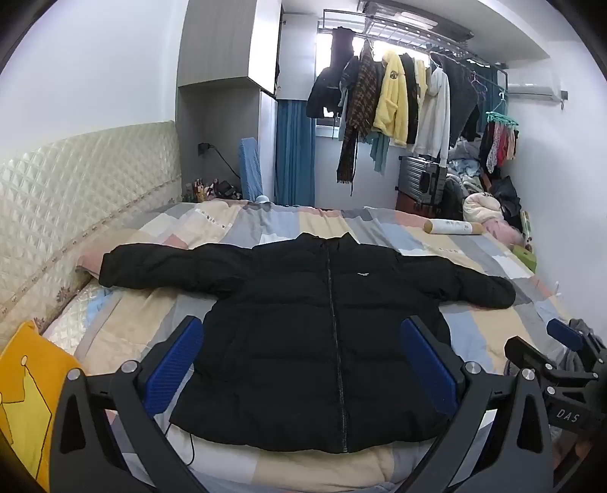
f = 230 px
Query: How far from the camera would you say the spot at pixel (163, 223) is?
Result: 32 inches
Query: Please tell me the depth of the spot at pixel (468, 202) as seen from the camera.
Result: 68 inches
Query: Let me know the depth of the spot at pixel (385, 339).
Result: 17 inches
